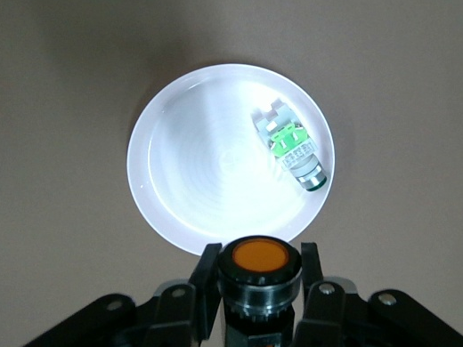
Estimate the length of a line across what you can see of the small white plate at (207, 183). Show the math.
True span ≈ 18.3 cm
Opposite edges: (127, 171), (332, 141)
Span in the image = √((332 − 127)² + (171 − 141)²) = 207 px
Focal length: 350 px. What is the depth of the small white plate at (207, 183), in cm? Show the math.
Depth = focal length × true span ÷ span in the image = 350 × 18.3 ÷ 207 = 30.9 cm
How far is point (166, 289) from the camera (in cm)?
11.8
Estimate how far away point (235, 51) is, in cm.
30.1
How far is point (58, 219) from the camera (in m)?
0.309
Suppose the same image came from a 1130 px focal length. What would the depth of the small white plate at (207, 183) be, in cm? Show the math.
Depth = focal length × true span ÷ span in the image = 1130 × 18.3 ÷ 207 = 99.9 cm
